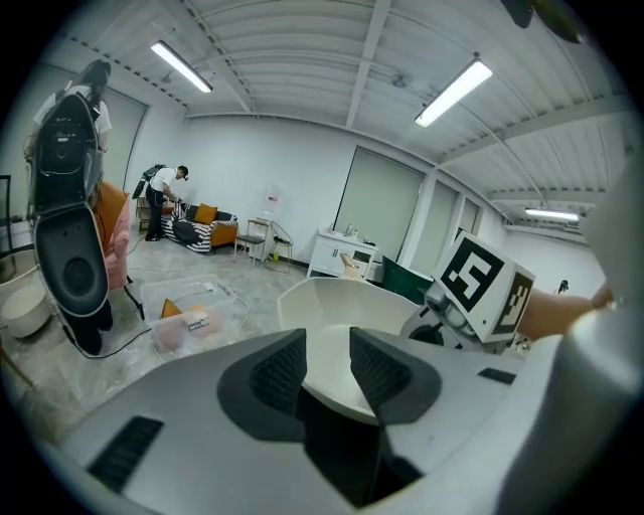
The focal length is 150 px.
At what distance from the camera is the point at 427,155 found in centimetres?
226.4

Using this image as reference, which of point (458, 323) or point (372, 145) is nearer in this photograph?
point (458, 323)

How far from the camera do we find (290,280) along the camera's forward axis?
217.4 cm

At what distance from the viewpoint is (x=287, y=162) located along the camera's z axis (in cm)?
248.1

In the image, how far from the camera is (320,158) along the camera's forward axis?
248.7 cm

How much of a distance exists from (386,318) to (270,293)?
63.86 inches

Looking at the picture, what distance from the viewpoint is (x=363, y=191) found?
2693mm

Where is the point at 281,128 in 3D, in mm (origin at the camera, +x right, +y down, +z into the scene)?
(-834, -2433, 2321)

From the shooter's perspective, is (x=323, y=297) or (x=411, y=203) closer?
(x=323, y=297)

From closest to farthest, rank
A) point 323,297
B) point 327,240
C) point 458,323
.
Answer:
1. point 458,323
2. point 323,297
3. point 327,240

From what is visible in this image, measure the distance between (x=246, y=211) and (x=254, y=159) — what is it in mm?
1020

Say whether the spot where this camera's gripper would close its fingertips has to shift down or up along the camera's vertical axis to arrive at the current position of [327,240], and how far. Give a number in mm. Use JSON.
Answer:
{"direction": "up", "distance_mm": 288}

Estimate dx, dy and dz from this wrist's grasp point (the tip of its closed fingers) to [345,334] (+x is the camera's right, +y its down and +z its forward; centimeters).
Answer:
(3.6, 11.5, 19.3)

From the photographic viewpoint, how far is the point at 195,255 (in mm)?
1926

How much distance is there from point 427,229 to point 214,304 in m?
3.602

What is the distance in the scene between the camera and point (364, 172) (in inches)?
102.95

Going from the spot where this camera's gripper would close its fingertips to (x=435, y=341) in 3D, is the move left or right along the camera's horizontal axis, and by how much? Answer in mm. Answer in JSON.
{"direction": "right", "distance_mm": 133}

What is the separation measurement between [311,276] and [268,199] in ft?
4.901

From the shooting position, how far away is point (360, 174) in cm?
262.4

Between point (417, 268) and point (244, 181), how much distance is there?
3.938 meters

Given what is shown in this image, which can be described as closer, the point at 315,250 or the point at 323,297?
the point at 323,297

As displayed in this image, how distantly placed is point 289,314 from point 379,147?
3.311 m

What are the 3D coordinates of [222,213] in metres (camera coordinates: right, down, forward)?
(-1.975, -0.819, 2.555)

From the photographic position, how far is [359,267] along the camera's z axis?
2.438m

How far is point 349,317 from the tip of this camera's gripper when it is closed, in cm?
25.2

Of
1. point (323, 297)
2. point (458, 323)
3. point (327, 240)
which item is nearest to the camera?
point (458, 323)

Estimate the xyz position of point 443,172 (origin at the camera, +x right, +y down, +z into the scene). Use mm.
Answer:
(2477, -1760, 2474)
